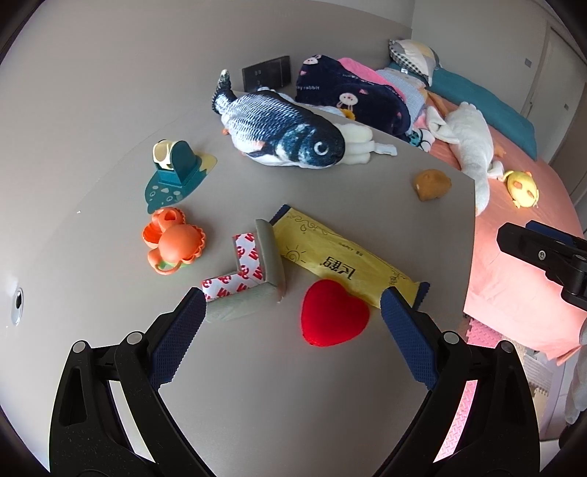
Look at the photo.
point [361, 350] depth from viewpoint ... 0.145 metres
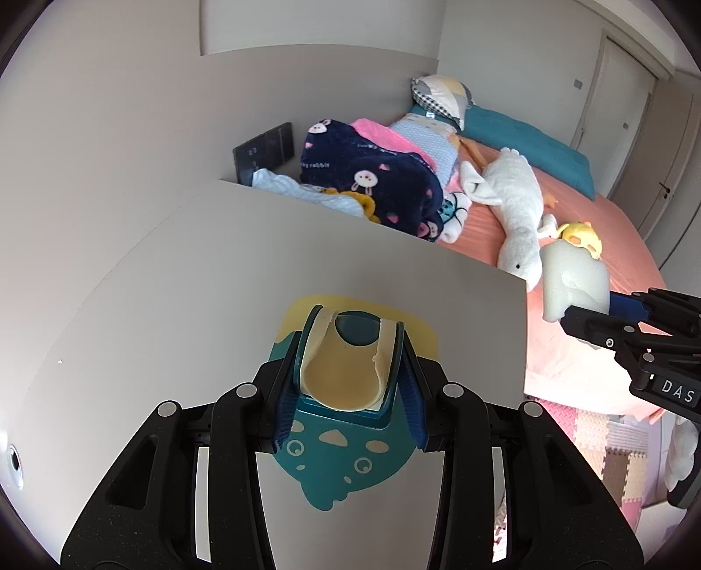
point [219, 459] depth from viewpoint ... 0.048 metres
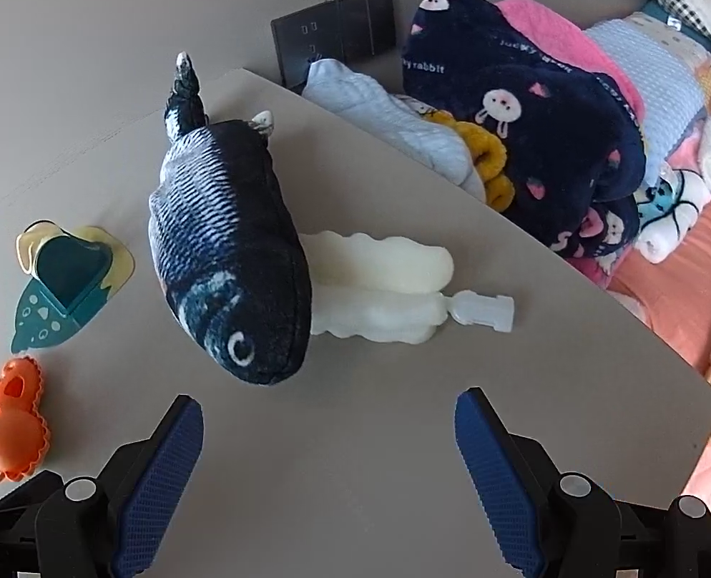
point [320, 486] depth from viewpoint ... 0.178 metres
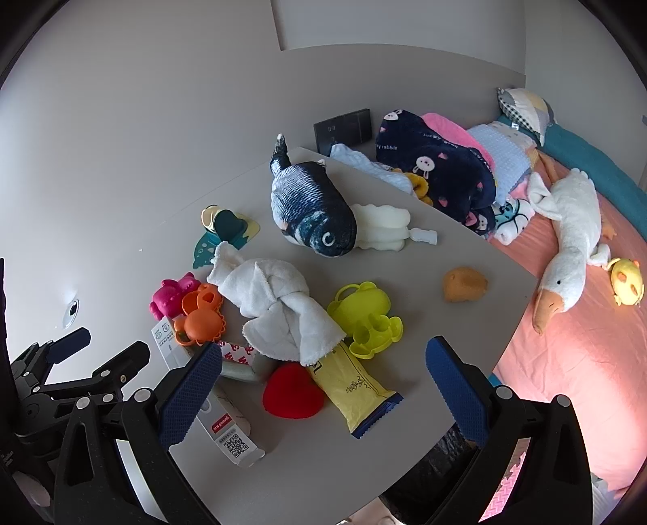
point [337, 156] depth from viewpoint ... 0.517 metres
